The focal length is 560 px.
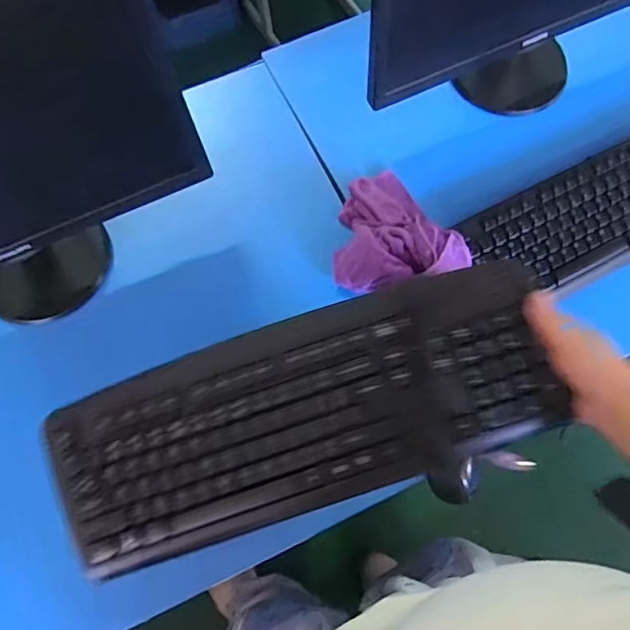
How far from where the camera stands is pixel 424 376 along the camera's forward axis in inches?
18.51

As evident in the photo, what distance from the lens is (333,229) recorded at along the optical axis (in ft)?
2.30

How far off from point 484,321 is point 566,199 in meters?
0.31

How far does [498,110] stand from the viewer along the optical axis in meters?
0.78

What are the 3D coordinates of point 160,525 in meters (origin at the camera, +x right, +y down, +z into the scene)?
(-0.130, 0.180, 0.473)

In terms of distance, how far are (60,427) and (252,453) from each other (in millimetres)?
169

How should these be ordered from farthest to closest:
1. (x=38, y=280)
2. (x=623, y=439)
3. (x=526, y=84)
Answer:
(x=526, y=84)
(x=38, y=280)
(x=623, y=439)

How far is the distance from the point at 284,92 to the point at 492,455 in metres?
0.57

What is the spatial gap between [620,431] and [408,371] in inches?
7.03

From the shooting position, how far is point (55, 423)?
48.9 cm

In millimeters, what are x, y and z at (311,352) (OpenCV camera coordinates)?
(-2, 34, 483)

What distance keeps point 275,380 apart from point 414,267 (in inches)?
8.86

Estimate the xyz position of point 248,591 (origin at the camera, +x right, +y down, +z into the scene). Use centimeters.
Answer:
(-14.1, 59.9, 119.2)

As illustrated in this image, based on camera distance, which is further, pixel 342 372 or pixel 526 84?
pixel 526 84

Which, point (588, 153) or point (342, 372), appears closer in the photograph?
point (342, 372)

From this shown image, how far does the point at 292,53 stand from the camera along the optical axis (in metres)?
0.82

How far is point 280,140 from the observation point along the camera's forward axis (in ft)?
2.46

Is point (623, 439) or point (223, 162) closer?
point (623, 439)

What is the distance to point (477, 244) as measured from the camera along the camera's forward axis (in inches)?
26.19

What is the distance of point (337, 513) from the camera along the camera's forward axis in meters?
0.64

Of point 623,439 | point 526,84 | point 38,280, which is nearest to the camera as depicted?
point 623,439

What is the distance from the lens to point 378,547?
123.0 centimetres

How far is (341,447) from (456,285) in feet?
0.56
